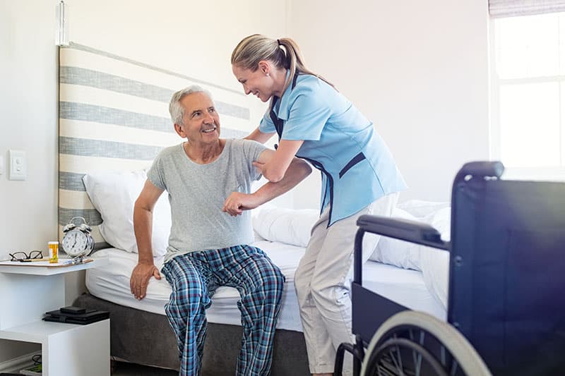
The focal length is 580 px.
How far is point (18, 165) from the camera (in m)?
2.258
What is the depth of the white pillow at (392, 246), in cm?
216.4
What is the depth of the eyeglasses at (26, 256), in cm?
224.8
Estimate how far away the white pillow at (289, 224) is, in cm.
283.4
